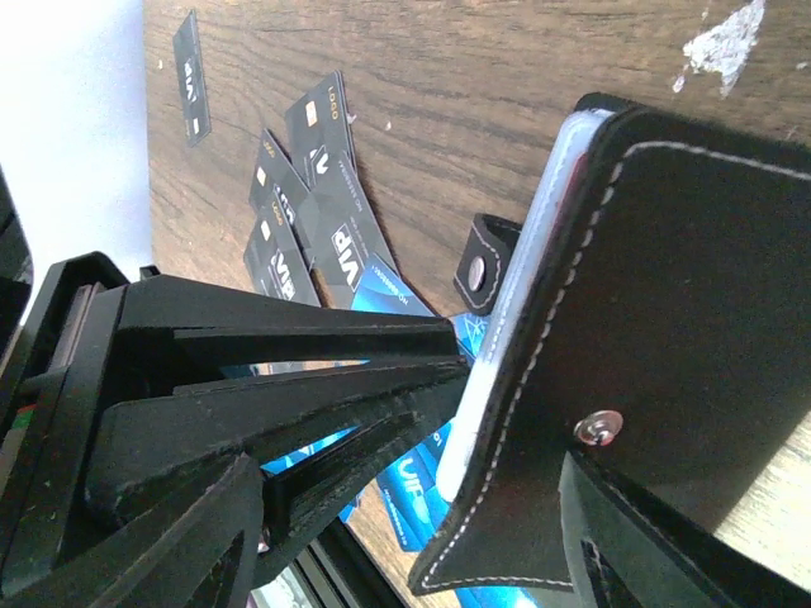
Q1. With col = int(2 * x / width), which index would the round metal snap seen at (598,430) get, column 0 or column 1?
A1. Column 1.

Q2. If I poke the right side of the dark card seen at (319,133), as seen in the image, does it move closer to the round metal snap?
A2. No.

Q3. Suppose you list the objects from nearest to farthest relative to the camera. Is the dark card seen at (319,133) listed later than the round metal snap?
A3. Yes.

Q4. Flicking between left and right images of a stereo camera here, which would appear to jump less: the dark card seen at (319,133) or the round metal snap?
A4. The dark card.

